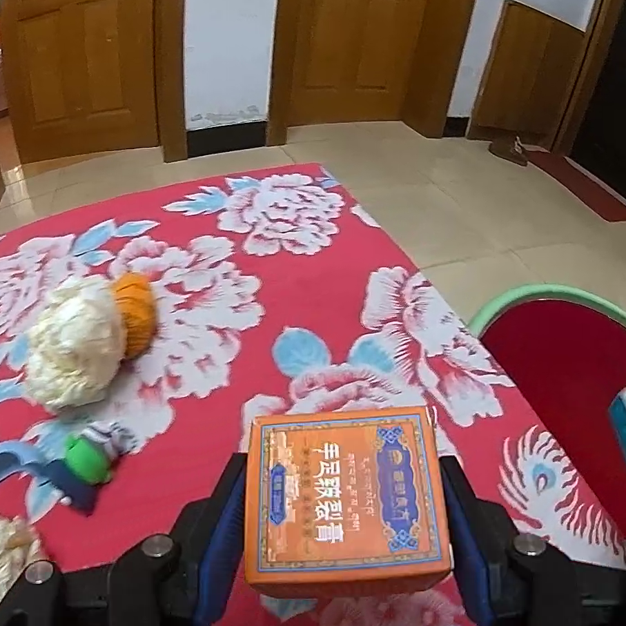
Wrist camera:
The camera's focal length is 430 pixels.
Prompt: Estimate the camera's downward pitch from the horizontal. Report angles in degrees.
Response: 44°.

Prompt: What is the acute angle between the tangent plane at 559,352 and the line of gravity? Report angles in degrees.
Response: 2°.

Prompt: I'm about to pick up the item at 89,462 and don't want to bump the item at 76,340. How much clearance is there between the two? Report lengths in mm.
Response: 16 millimeters.

